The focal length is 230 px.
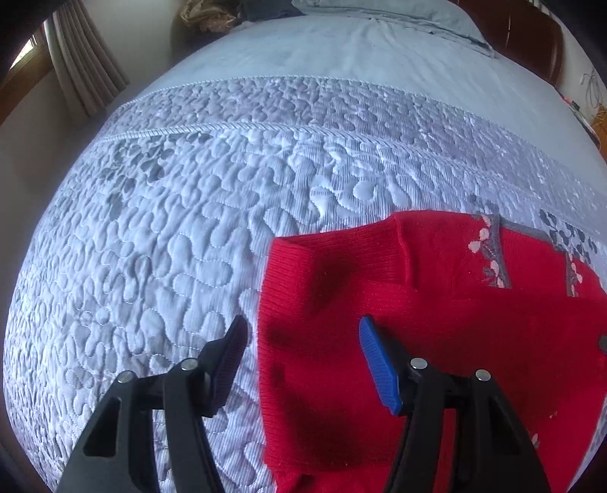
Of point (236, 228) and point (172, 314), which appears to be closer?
point (172, 314)

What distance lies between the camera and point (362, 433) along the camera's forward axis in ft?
0.33

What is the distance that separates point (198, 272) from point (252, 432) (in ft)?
0.38

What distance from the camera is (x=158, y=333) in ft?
0.45

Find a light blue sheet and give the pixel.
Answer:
(360, 45)

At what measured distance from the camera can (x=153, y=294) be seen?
0.15 m

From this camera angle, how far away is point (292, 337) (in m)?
0.13

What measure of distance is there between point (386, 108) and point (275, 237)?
22.4cm

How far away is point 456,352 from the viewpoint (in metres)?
0.12

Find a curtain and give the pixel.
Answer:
(87, 76)

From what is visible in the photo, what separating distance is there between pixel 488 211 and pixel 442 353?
0.504ft

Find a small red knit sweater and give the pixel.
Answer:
[436,322]

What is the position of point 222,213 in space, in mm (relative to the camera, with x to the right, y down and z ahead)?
(-63, -35, 174)

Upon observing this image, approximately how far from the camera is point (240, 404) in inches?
4.76

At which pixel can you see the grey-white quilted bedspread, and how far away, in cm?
(170,227), 17.2 cm

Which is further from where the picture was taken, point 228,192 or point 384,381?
point 228,192

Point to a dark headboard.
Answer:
(523, 41)

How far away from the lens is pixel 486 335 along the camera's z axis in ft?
0.39

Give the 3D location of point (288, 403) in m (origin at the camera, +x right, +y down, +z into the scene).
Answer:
(-0.008, 0.082, 0.113)

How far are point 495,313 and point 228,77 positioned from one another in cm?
47.0

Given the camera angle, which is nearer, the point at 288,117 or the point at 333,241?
the point at 333,241

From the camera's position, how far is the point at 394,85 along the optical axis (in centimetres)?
26.4
